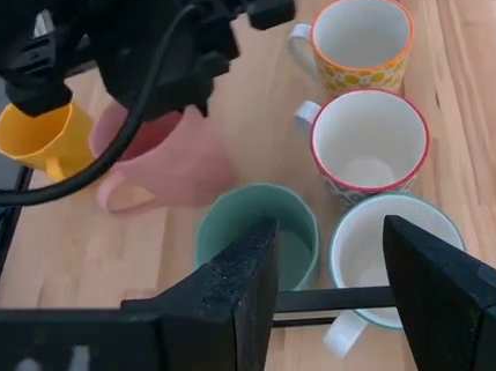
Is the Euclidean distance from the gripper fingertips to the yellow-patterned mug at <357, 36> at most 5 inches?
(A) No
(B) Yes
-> A
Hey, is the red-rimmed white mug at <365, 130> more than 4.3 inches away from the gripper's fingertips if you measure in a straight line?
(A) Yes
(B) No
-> A
